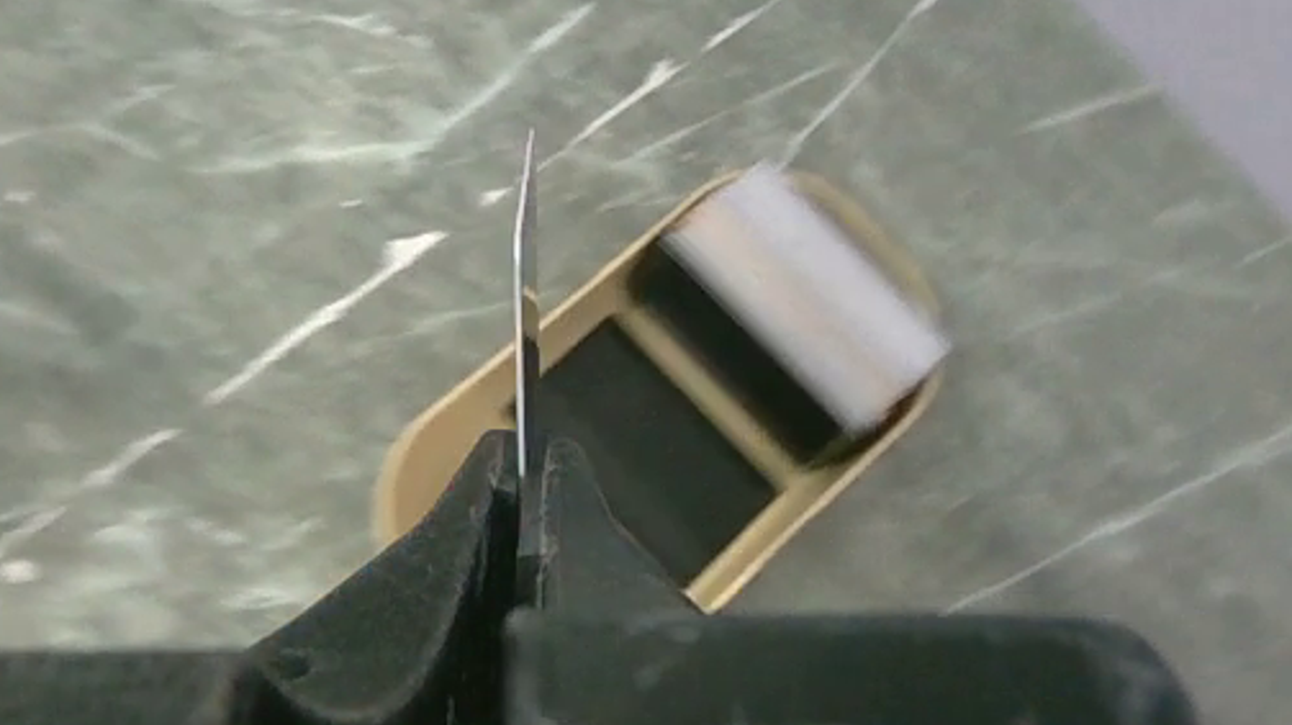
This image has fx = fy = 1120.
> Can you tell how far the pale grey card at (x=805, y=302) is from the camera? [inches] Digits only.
13.6
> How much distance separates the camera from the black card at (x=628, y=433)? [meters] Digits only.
0.384
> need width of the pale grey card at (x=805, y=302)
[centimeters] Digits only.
4.5
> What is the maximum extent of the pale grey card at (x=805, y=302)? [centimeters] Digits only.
8.4
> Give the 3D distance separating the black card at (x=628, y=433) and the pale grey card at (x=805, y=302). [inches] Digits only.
3.1
